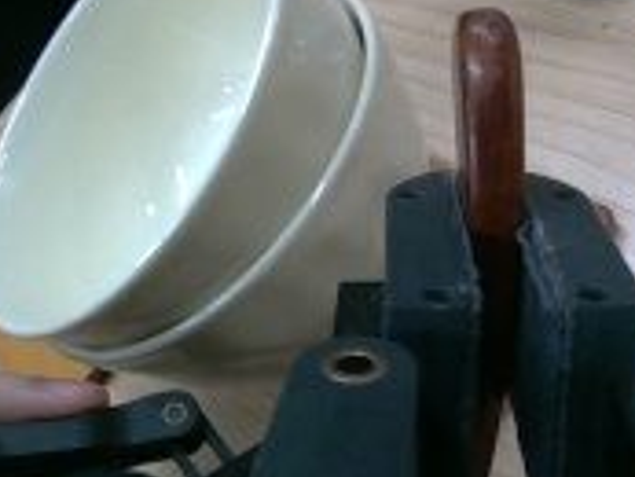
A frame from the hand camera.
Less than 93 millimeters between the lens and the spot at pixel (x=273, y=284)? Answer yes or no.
no
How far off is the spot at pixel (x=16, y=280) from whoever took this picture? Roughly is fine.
Maybe 214 millimeters.
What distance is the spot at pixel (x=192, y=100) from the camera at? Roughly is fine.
The depth is 248 millimeters.
